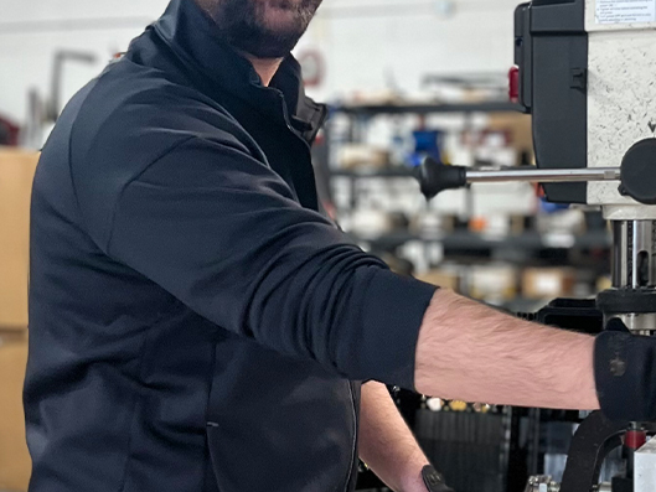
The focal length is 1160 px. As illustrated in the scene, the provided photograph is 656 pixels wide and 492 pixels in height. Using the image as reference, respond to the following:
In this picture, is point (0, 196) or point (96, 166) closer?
point (96, 166)

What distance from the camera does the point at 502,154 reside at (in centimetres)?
533

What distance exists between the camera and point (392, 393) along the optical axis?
1.66 meters

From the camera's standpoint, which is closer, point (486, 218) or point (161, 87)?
point (161, 87)

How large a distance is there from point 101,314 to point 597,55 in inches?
21.1

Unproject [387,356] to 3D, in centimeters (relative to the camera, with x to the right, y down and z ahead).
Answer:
(5, 9, 91)

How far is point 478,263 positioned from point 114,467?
4647 millimetres

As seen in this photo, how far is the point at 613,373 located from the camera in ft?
2.88

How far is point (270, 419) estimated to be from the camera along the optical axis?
3.74 feet

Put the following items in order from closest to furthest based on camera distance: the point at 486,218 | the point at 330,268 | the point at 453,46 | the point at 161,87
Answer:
the point at 330,268
the point at 161,87
the point at 486,218
the point at 453,46

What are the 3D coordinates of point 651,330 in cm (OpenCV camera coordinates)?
(29, 8, 103)

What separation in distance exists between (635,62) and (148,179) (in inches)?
17.8

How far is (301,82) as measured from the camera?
144 centimetres

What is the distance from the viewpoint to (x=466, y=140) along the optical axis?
5.50 metres

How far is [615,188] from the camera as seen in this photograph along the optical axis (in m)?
1.04

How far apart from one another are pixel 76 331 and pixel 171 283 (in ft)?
0.68

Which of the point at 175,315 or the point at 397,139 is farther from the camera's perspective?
the point at 397,139

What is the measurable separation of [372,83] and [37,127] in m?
2.36

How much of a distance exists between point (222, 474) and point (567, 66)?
19.8 inches

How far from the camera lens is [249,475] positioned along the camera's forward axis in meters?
1.13

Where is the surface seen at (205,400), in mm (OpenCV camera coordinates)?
(-114, 145, 1114)

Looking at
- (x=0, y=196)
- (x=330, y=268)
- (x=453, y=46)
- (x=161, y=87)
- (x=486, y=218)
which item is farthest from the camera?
(x=453, y=46)

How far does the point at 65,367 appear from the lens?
118 centimetres
